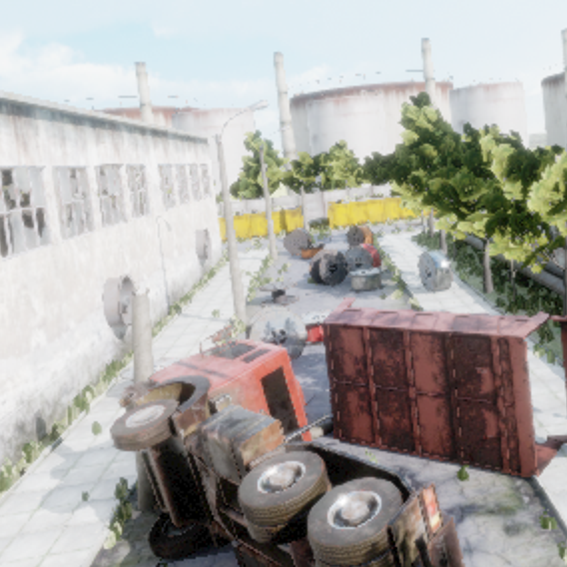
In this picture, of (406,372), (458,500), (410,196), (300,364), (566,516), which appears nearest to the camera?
(566,516)

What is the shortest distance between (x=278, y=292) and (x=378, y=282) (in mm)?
5369

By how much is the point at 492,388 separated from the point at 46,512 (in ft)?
34.1

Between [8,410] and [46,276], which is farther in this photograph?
[46,276]

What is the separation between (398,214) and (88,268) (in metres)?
45.8

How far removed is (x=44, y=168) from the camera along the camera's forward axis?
74.7 feet

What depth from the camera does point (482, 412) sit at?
45.9 ft

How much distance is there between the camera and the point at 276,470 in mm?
10282

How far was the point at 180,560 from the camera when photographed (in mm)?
13521

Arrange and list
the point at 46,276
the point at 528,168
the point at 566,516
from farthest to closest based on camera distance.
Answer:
the point at 46,276 > the point at 528,168 > the point at 566,516

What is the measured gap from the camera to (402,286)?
3395 cm

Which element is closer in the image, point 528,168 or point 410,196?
point 528,168

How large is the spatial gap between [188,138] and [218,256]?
10787 mm

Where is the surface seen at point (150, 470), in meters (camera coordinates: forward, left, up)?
(15.02, 2.59, -3.82)

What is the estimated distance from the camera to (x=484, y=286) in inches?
1192

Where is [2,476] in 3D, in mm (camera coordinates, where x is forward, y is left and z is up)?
(18040, 6514, -4488)

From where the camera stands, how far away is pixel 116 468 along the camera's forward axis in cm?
1822

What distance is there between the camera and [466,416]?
14298 millimetres

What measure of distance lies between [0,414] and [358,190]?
58755 millimetres

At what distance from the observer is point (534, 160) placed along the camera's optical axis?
62.5 ft

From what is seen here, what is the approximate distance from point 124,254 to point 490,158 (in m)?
16.8

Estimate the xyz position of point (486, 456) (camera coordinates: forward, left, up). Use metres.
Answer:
(14.17, -4.57, -3.79)
